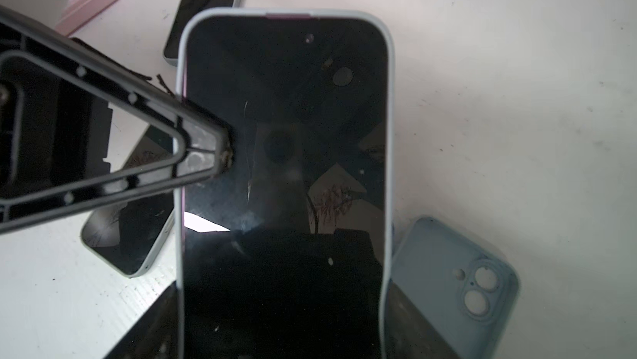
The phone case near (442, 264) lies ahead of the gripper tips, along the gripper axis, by 7.6cm.
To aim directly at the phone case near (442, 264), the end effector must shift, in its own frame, down.
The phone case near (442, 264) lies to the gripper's right.
